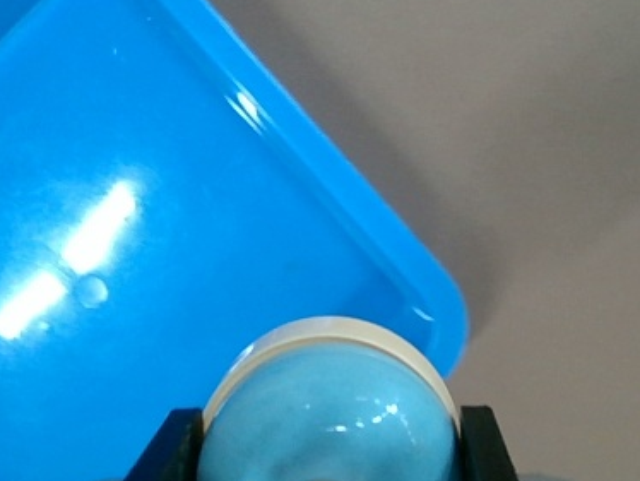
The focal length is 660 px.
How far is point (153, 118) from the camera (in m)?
0.297
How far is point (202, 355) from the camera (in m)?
0.316
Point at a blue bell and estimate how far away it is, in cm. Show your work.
Position in the image: (327, 452)
Opposite edges: (199, 459), (459, 459)
Size in the image = 459 − 199 = 260 px
True size ≈ 5.5 cm
Depth = focal length × true size ÷ size in the image = 660 × 5.5 ÷ 260 = 14.0 cm
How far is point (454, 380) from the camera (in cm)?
32.3
